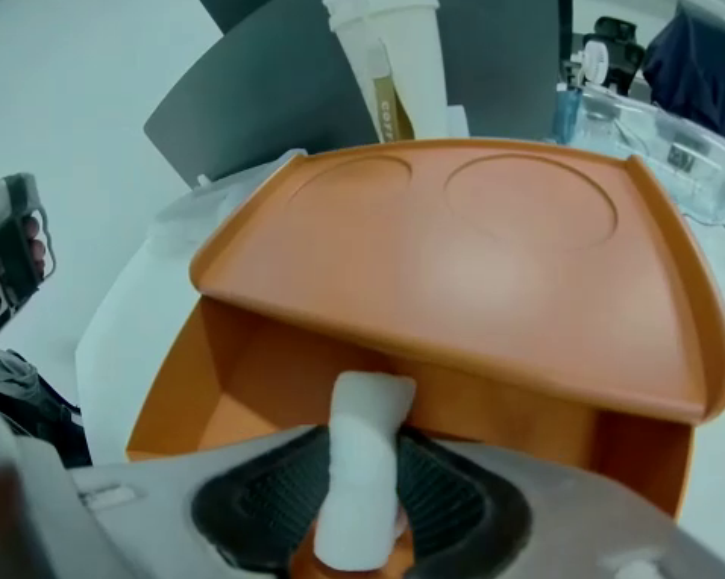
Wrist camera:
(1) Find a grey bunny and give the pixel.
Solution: This image doesn't seem to have a grey bunny in it.
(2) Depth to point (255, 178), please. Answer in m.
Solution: The camera is 0.272 m from point (255, 178).
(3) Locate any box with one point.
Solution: (472, 266)
